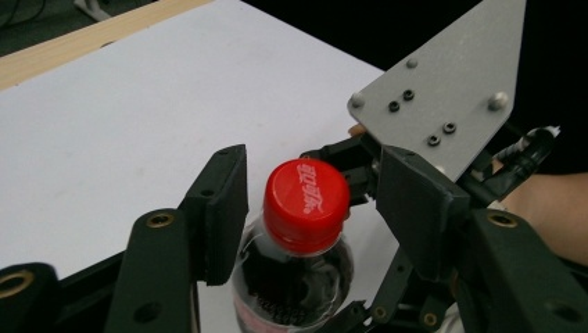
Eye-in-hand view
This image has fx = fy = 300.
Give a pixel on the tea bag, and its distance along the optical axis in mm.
Tea bag not found.

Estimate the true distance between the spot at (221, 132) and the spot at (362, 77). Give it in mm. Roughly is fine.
264

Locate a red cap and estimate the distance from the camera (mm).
(305, 201), 107 mm

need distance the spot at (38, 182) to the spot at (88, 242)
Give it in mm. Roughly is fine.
92

